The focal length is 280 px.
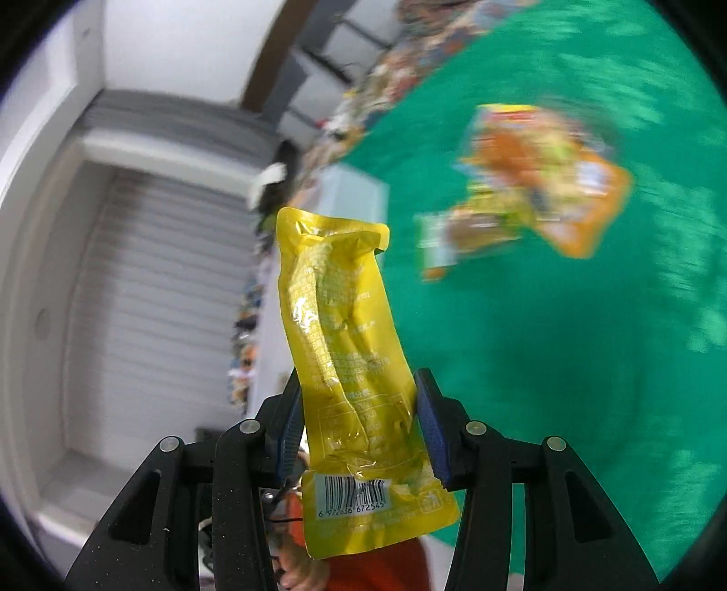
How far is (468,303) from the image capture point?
0.838 ft

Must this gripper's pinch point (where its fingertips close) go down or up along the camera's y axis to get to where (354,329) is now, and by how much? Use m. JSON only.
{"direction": "up", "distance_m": 0.024}

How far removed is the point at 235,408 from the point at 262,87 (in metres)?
2.986

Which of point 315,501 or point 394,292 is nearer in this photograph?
point 315,501

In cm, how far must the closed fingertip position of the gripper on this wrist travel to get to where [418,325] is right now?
19.3

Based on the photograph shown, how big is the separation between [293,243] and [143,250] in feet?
10.654

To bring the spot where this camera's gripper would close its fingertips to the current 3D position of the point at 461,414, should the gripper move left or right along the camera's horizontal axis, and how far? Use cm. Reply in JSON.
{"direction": "right", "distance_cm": 3.3}

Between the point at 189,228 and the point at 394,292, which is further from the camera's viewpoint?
the point at 189,228

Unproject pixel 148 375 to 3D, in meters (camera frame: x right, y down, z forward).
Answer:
(-2.225, 0.791, 2.262)

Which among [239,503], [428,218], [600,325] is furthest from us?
[428,218]

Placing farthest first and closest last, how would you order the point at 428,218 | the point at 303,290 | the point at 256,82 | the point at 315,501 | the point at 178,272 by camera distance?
the point at 178,272 > the point at 256,82 > the point at 428,218 > the point at 303,290 > the point at 315,501

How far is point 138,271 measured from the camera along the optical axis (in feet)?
7.560

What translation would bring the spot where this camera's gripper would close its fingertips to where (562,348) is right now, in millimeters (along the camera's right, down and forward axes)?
(146, -1, 34)

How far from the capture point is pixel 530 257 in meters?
0.202

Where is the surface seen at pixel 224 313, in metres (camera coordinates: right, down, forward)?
(-1.469, 0.144, 2.799)

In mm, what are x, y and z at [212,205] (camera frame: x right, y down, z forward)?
(-1702, -1106, 2805)

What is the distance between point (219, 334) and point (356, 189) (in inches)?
110.66

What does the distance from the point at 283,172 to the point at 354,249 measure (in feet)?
5.546

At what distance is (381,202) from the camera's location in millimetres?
449

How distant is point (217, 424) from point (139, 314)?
1.467 meters

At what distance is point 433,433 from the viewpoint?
3.19 inches

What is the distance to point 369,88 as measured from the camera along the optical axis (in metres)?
0.872

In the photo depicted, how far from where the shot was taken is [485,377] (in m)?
0.218

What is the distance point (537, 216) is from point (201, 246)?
3206 mm

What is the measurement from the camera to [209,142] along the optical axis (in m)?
1.504

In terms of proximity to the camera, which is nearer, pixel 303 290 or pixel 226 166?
pixel 303 290

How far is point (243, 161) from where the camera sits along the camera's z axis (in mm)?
1672
